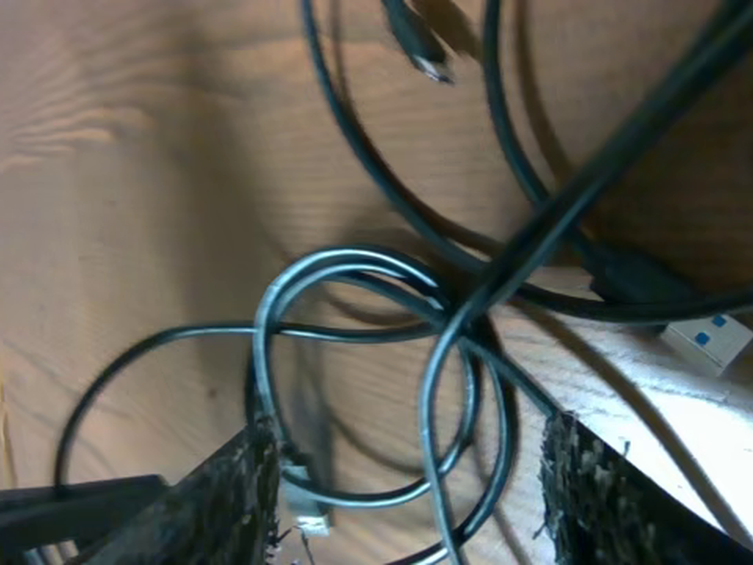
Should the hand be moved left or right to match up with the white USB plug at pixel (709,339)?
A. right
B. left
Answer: A. right
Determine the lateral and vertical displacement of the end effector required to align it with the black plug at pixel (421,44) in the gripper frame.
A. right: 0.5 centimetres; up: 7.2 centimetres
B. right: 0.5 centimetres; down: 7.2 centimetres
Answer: A. right: 0.5 centimetres; up: 7.2 centimetres
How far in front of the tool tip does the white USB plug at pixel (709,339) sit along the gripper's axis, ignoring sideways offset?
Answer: 1.9 centimetres.
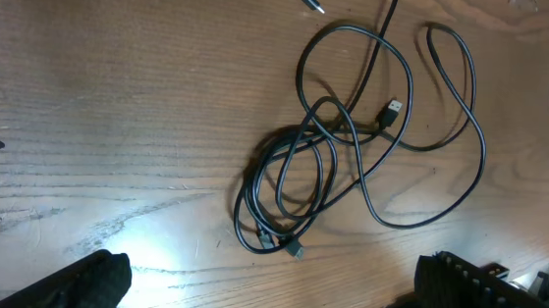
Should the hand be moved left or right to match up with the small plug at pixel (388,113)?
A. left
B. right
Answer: B. right
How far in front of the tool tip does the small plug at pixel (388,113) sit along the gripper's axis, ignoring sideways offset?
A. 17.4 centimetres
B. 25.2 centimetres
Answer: B. 25.2 centimetres
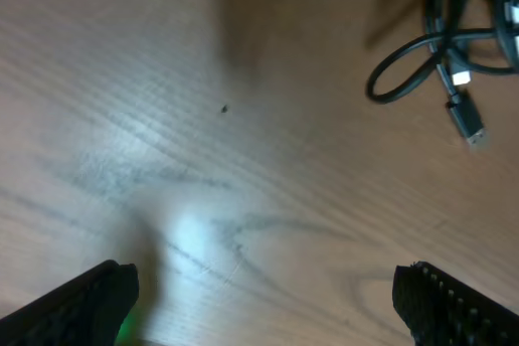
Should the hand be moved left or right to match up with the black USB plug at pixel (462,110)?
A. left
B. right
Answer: B. right
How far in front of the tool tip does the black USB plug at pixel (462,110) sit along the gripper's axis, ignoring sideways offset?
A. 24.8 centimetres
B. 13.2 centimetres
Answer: B. 13.2 centimetres
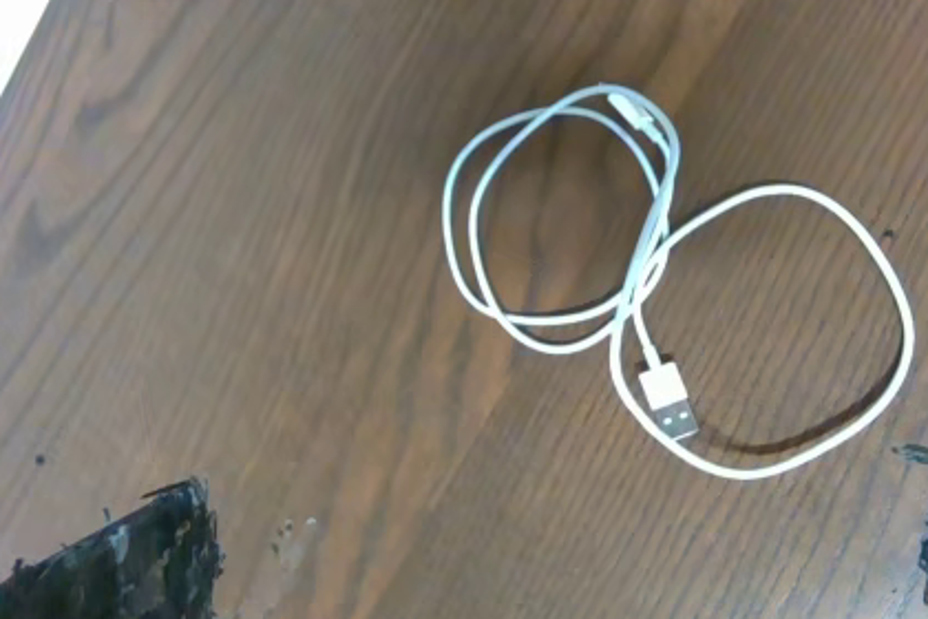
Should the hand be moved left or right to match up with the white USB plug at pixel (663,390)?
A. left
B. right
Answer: B. right
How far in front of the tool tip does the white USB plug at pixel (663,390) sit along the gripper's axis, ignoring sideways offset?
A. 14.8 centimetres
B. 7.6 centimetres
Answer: A. 14.8 centimetres
